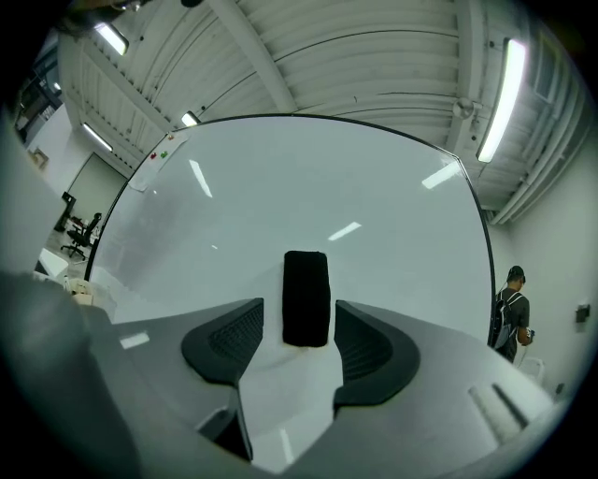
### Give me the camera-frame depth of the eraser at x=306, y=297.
157 millimetres

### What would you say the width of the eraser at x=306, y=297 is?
56 millimetres

